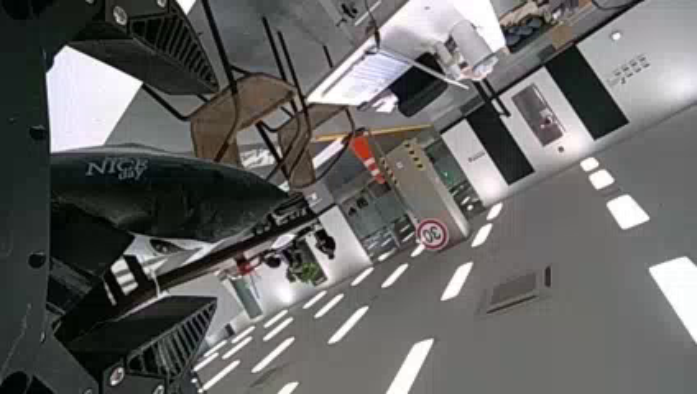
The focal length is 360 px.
(1) What's the distance between the point at (364, 201) and the point at (495, 251)? (in feet)
Solution: My estimate is 18.0ft.
(2) At what distance from the camera does the point at (364, 201) appear? (in feet)
Solution: The point at (364, 201) sits about 35.4ft away.
(3) please estimate depth for the point at (549, 255)
(in feet)
Solution: About 14.3ft.
